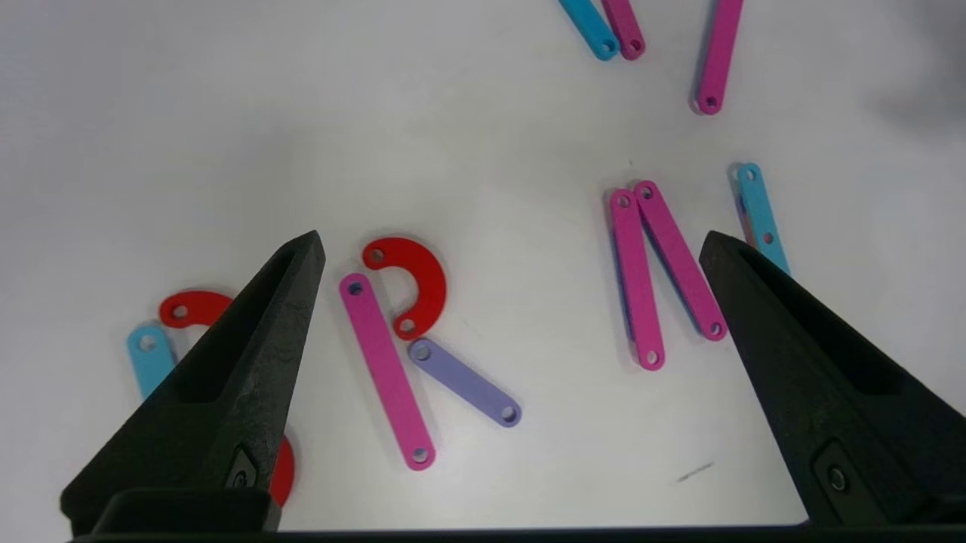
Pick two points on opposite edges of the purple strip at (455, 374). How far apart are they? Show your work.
Real size ~ 8.9 cm
Endpoints: (411, 343), (519, 421)
Size in the image = sqrt((519 - 411)**2 + (421 - 343)**2) = 133 px
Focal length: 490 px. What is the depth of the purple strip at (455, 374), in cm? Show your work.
Distance = focal length * real size / size in the image = 490 * 8.9 / 133 = 32.8 cm
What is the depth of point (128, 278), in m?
0.29
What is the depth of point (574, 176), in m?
0.35
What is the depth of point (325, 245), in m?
0.32
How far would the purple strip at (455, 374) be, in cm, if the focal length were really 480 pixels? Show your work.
Distance = focal length * real size / size in the image = 480 * 8.9 / 133 = 32.1 cm
